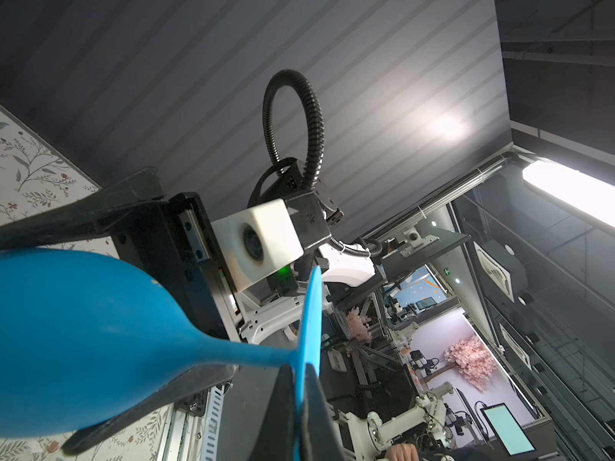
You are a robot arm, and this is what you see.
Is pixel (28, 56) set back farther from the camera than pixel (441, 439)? No.
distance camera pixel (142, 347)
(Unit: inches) 3.9 inches.
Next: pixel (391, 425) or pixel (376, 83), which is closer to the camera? Pixel (376, 83).
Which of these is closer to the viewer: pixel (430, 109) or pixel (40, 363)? Pixel (40, 363).
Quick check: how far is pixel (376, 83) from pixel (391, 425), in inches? 41.9 inches.
